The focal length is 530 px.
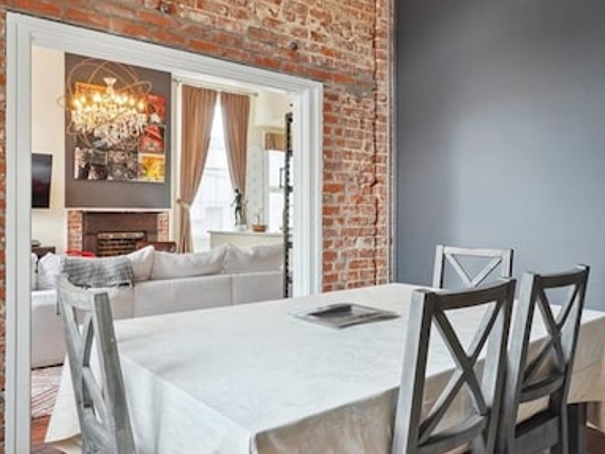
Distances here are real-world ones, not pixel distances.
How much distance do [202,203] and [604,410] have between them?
7.01m

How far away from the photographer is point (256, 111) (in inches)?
352

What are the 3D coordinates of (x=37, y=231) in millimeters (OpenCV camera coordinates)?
(-3611, 61, 7032)

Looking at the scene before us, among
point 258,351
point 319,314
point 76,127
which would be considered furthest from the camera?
point 76,127

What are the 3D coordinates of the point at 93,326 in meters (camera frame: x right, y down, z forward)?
(-0.52, 0.25, 1.30)

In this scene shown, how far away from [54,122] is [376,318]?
21.7 feet

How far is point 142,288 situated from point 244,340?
252 cm

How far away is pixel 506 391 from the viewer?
1679 mm

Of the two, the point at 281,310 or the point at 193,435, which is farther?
the point at 281,310

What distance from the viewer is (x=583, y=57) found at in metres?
3.12

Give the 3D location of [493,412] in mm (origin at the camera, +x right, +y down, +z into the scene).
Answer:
(549, 531, 1556)

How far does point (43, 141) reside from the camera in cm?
711

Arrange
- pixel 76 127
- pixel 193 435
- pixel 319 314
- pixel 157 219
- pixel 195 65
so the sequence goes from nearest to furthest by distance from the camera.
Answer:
pixel 193 435 → pixel 319 314 → pixel 195 65 → pixel 76 127 → pixel 157 219

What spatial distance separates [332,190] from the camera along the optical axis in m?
3.92

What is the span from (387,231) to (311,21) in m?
1.71

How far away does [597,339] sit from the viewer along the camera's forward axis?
2.19 meters

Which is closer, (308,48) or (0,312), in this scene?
(0,312)

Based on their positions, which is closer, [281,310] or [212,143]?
[281,310]

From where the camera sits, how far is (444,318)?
4.37 ft

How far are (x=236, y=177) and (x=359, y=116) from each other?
16.1ft

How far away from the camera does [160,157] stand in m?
8.01

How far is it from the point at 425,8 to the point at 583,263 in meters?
2.17

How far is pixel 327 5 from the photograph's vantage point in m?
3.81
